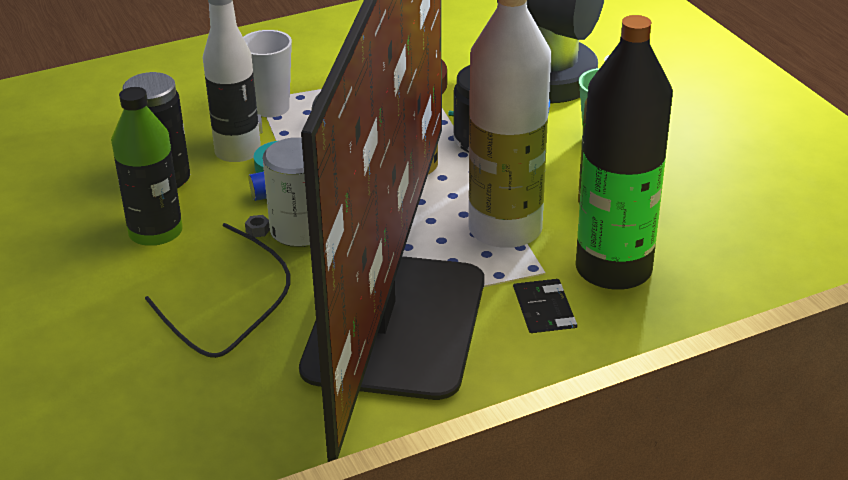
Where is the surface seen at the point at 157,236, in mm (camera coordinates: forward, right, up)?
(1552, -312, 4)

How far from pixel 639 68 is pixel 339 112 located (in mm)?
413

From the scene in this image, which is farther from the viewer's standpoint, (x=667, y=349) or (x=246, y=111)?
(x=246, y=111)

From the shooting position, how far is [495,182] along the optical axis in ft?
4.89

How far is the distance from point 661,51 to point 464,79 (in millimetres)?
392

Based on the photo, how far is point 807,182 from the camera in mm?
1645

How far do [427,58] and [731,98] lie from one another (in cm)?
55.4

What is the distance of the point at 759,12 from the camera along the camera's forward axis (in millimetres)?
3833

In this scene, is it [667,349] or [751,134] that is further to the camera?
[751,134]

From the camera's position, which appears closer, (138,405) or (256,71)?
(138,405)

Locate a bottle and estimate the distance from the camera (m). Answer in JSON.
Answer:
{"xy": [145, 172], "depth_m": 1.497}

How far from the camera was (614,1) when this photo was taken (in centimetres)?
204.4

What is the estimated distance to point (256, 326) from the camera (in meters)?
1.44

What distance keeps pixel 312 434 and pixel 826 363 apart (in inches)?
19.51

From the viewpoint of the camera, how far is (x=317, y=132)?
979 millimetres

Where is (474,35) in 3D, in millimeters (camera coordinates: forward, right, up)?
(1962, 75, 303)

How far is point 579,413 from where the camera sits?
1.01 meters

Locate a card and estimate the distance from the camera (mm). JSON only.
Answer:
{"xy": [544, 306], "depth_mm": 1459}

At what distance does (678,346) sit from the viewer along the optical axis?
1044 millimetres
